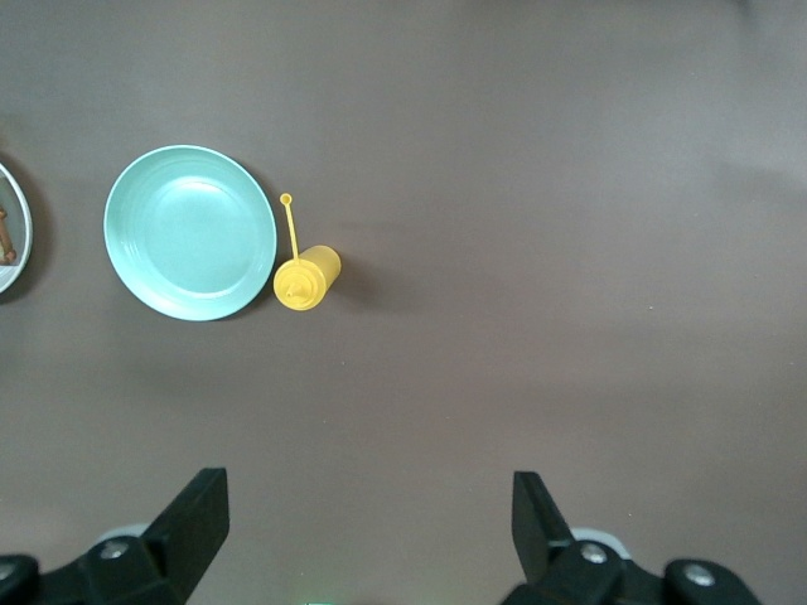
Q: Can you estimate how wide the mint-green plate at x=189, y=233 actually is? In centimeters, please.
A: 19.9 cm.
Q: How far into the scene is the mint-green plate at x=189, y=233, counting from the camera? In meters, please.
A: 0.573 m.
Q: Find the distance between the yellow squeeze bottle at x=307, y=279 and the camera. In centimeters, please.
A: 43.1 cm.
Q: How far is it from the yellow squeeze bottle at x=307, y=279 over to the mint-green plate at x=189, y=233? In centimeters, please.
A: 22.8 cm.
